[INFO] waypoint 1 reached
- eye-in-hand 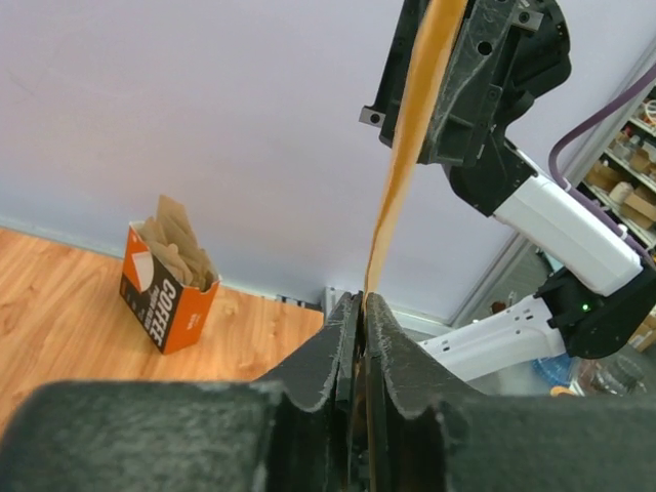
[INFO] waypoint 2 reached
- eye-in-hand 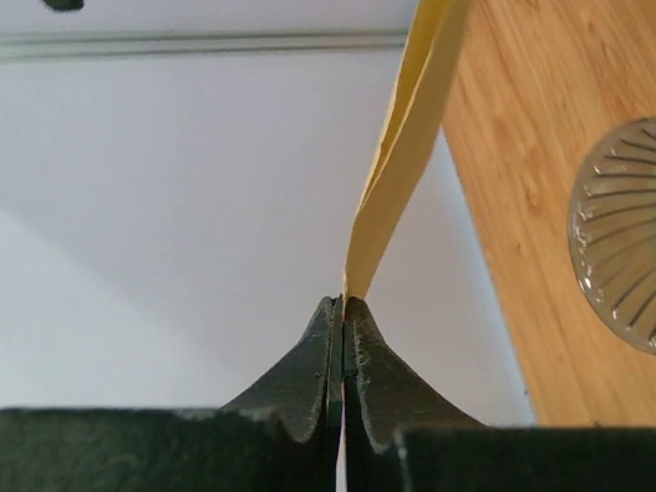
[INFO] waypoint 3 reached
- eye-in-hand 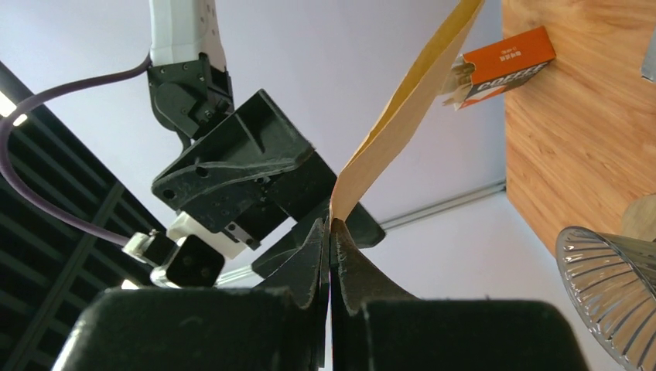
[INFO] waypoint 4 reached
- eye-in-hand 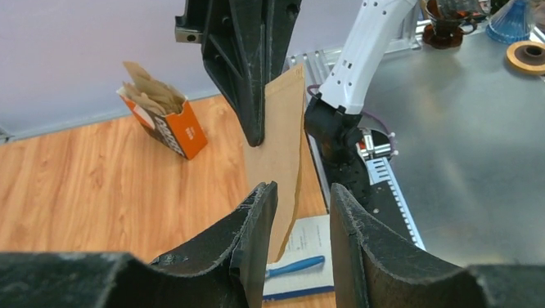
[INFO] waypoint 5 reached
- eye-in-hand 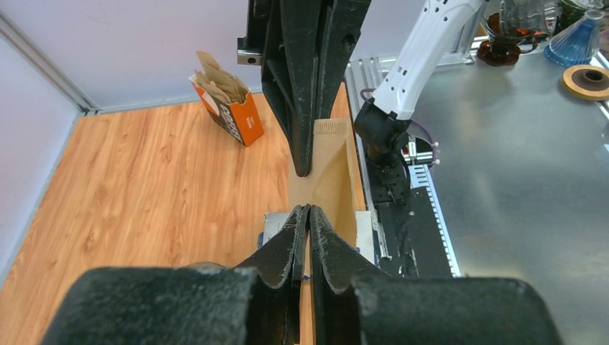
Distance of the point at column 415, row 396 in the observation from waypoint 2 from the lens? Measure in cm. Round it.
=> 8 centimetres.
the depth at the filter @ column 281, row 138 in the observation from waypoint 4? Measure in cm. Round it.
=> 19 centimetres.
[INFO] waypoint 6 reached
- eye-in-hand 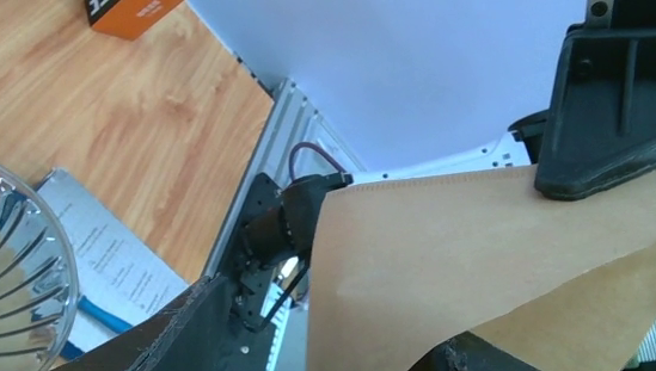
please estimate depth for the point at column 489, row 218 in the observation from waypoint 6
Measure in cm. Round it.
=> 16 centimetres.
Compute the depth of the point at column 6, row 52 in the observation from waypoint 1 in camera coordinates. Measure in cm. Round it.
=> 63 centimetres.
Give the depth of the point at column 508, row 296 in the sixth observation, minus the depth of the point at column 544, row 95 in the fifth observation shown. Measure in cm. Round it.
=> -54 centimetres.
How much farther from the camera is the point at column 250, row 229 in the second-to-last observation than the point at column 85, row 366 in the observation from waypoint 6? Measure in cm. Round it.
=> 51 centimetres.
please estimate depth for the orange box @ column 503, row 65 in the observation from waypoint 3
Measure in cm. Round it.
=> 52 centimetres.
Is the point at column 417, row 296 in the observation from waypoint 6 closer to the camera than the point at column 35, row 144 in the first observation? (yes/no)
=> Yes.
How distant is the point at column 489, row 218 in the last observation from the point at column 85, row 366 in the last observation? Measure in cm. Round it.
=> 12 centimetres.
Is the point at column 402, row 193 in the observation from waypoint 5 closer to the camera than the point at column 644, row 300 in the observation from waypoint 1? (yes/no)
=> No.
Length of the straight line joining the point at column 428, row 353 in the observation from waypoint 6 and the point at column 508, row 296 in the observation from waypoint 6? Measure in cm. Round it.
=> 5 centimetres.
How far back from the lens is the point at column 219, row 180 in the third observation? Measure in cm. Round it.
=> 22 centimetres.
